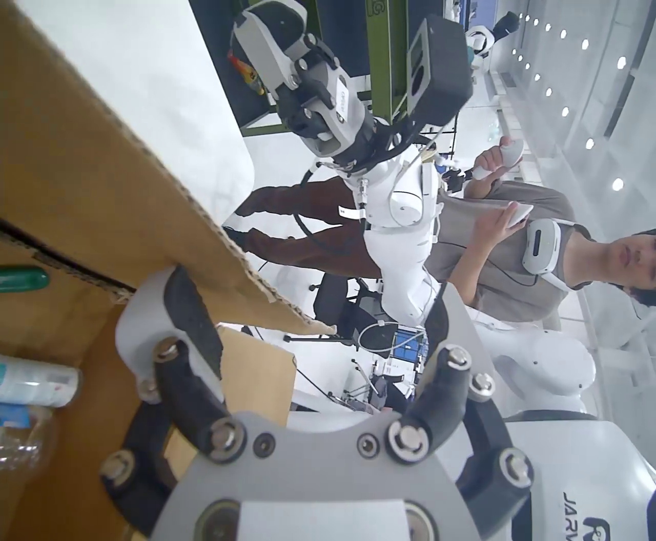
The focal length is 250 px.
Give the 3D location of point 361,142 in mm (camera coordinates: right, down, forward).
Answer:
(41, -126, 233)

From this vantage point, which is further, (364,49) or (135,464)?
(364,49)

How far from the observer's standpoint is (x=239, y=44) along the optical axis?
166mm

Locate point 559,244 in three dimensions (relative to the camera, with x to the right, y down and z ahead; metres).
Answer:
(0.673, -0.080, 0.646)

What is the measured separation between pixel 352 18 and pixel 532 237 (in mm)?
932

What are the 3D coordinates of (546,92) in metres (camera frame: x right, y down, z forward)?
(4.575, -3.629, 4.441)

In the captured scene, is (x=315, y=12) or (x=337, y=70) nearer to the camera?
(x=337, y=70)

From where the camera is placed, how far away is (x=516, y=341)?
432mm

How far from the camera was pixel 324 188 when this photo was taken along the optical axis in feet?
3.066

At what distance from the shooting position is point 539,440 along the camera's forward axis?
312mm

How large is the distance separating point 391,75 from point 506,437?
0.837 meters

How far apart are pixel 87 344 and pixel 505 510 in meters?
0.370

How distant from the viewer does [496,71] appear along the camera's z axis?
5017mm

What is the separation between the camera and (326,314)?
5.146 feet

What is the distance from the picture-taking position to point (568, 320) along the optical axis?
3335 millimetres

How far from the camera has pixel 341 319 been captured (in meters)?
1.732

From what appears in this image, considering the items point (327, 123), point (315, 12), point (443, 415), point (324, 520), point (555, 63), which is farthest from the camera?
point (555, 63)

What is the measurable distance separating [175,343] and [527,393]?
22.20 inches

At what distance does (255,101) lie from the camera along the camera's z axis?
38.49 inches

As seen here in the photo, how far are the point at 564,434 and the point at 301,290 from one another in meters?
1.755

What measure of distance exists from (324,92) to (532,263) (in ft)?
2.689

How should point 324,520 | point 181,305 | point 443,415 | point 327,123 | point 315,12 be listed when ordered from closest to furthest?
point 324,520, point 443,415, point 181,305, point 327,123, point 315,12

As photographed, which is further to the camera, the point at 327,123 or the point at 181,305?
the point at 327,123
